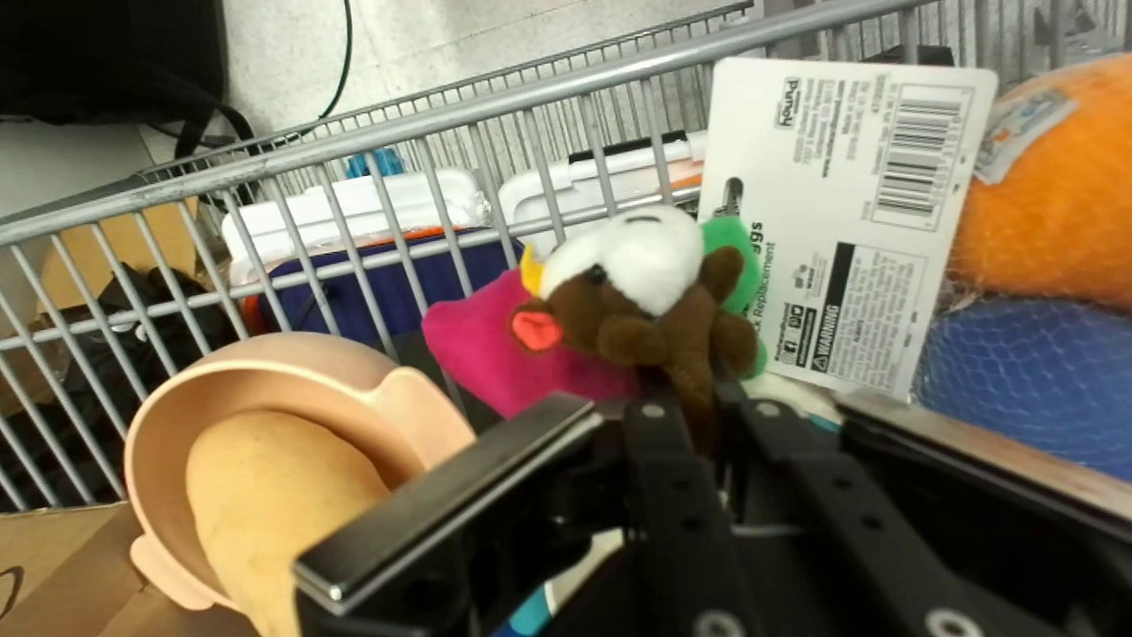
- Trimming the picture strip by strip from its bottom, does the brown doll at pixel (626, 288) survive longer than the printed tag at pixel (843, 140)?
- no
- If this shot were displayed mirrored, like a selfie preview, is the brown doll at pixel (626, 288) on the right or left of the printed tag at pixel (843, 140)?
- right
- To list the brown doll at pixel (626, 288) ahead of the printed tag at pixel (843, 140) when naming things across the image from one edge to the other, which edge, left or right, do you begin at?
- left
